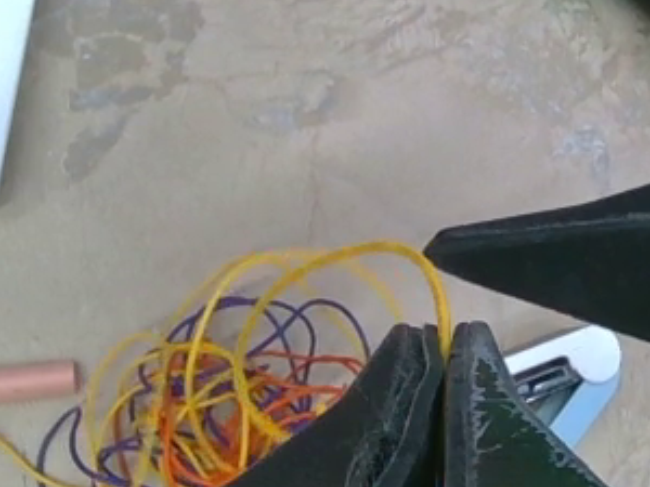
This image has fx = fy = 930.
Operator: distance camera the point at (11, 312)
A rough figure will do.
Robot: ~372 mm
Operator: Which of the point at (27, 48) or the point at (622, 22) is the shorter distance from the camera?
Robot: the point at (27, 48)
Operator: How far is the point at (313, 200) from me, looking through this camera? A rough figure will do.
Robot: ~414 mm
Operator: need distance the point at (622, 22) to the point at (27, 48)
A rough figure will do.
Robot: ~299 mm
